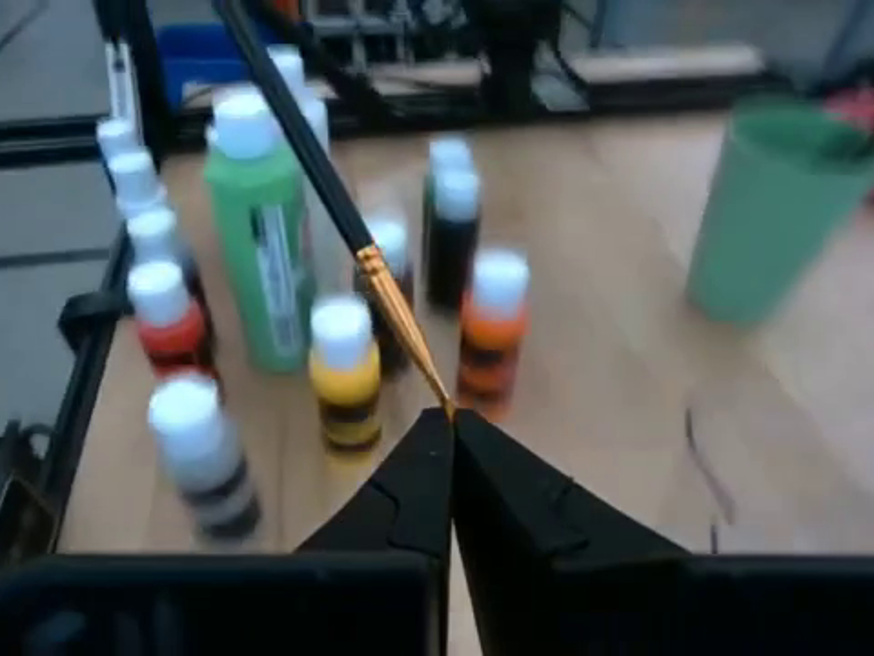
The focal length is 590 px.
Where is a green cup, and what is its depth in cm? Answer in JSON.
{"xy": [792, 175], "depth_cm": 32.2}
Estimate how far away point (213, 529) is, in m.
0.265
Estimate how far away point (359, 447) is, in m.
0.309
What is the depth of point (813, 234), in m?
0.344
